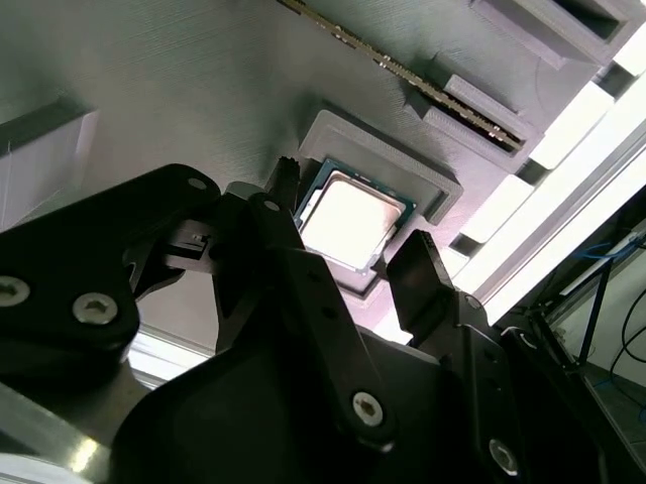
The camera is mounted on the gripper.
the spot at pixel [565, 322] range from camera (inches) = 45.5
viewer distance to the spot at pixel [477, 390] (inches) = 3.1
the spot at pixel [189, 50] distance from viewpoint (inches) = 5.0
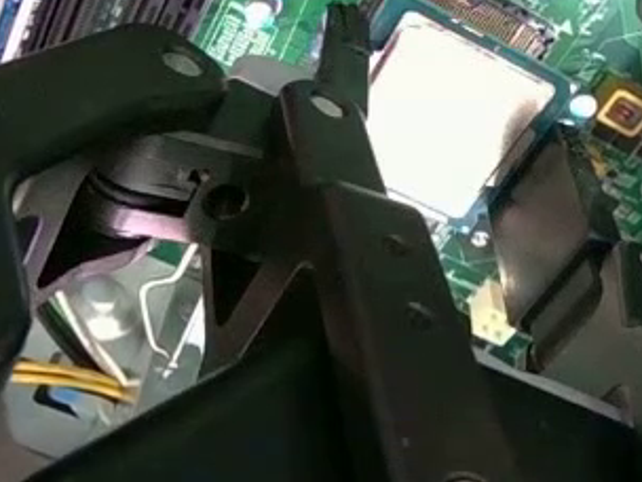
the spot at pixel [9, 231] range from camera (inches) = 2.9
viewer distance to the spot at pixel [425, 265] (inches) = 3.4
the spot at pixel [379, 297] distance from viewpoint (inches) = 3.1
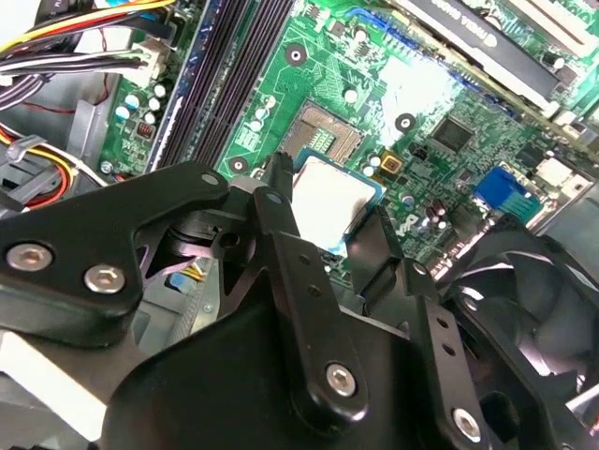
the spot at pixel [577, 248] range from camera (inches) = 7.5
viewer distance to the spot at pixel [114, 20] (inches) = 6.0
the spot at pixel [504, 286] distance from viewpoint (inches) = 7.6
